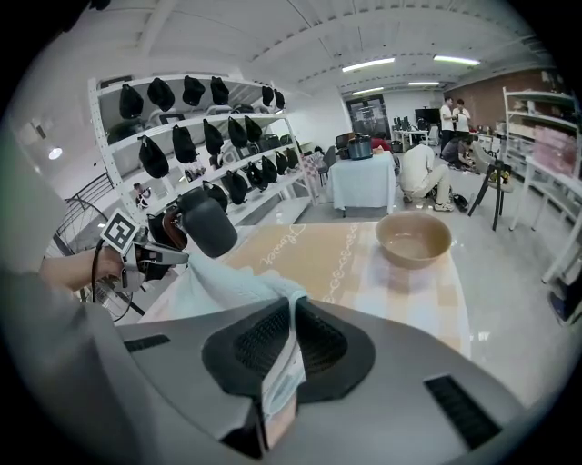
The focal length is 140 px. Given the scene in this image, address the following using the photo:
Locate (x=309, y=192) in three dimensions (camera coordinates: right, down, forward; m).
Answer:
(0.258, -0.630, 2.194)

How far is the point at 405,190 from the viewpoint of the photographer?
4.157 ft

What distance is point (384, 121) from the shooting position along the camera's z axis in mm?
3677

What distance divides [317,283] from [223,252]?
0.33 m

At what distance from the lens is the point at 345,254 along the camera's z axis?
0.25m

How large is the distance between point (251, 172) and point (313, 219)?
108.0 centimetres

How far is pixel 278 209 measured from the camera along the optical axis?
2.23 metres

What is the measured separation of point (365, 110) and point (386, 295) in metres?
6.26

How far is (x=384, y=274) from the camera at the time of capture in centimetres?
18.4

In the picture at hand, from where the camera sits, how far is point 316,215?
77.28 inches

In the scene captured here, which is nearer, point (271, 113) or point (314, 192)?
point (271, 113)

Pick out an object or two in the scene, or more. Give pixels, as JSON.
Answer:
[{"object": "towel", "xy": [214, 282]}]

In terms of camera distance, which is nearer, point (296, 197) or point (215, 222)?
point (215, 222)

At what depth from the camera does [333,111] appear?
383.1 cm

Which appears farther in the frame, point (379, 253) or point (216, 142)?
point (216, 142)

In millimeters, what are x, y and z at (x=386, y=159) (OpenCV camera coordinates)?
(895, -685, 1081)

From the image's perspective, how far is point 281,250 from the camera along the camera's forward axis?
332 millimetres

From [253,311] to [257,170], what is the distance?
1289 mm
